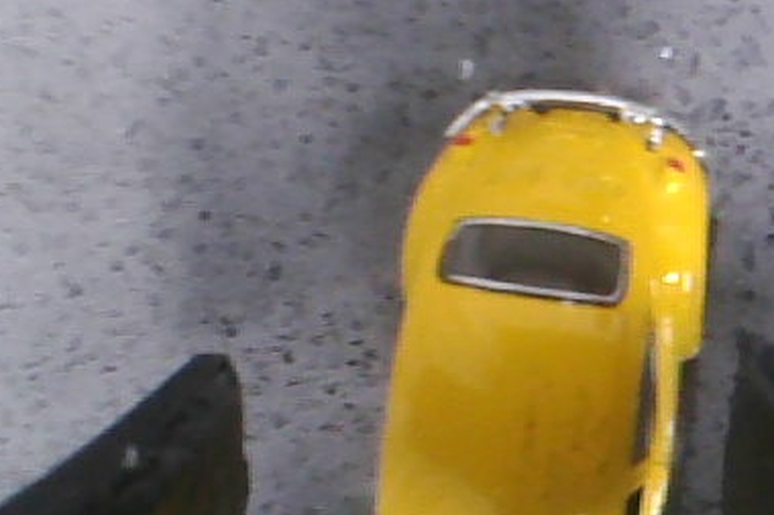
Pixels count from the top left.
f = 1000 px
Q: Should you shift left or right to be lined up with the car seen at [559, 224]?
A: Right.
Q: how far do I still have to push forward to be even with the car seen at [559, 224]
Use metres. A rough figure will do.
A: 0.03 m.
